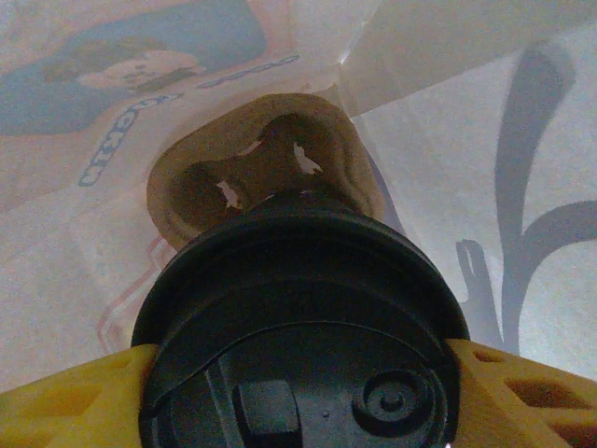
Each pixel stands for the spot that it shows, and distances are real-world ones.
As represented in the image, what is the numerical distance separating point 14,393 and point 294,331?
0.177 feet

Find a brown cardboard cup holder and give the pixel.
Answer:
[266, 168]

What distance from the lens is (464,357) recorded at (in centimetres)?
7.8

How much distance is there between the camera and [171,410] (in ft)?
0.240

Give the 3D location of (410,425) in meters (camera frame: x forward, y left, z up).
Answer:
(0.077, -0.025, -0.042)

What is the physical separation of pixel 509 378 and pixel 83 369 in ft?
0.283

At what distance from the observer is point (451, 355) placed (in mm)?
81

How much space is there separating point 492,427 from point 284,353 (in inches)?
1.58

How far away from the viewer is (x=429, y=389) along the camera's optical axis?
7.6 centimetres

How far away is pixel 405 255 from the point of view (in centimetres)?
8.5

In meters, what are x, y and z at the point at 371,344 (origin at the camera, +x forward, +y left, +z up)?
(0.074, -0.016, -0.024)

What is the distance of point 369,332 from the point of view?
74 mm

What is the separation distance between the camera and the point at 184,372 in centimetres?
7.3

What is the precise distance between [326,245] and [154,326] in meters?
0.047

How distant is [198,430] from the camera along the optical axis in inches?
2.92
